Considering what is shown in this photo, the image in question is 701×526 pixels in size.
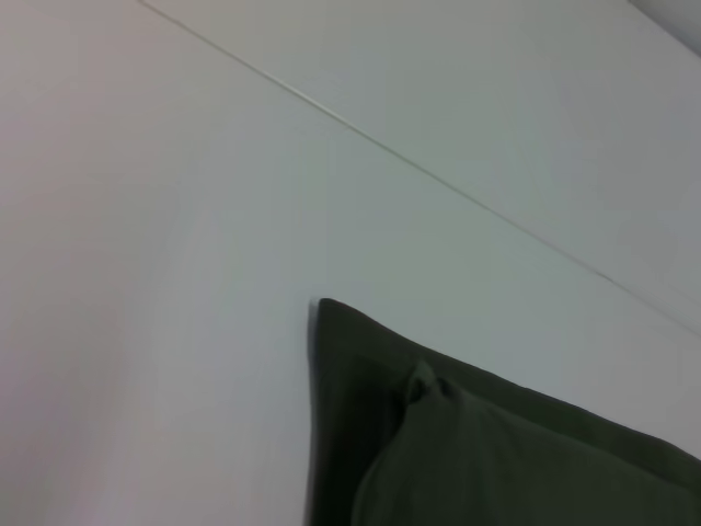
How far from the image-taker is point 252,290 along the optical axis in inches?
9.73

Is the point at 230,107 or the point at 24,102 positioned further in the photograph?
the point at 230,107

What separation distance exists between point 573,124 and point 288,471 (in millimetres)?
395

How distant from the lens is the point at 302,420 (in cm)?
22.7

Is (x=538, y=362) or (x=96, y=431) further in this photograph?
(x=538, y=362)

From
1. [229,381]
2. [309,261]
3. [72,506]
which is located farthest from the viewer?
[309,261]

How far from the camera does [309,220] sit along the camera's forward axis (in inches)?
11.28

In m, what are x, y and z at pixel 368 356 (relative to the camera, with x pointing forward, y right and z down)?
(0.259, 0.010, 0.035)

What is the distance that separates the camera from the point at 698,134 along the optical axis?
670 mm

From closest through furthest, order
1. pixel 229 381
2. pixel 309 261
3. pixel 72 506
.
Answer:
pixel 72 506, pixel 229 381, pixel 309 261

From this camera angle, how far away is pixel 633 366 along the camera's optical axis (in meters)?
0.36

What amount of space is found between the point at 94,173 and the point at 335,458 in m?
0.13

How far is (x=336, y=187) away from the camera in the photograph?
1.017ft

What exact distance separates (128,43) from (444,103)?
20.1 cm

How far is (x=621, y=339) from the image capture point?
0.37 metres

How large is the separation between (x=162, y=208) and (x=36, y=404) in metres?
0.09

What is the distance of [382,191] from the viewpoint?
0.33m

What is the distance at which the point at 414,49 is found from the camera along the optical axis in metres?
0.44

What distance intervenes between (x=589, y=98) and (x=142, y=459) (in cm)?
49.4

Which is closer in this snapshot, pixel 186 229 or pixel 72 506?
pixel 72 506

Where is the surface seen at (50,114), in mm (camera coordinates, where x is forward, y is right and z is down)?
(244, -106, -55)

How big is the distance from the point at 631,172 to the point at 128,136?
1.311 ft

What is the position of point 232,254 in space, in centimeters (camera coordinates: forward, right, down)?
(25.2, -4.2, -0.5)
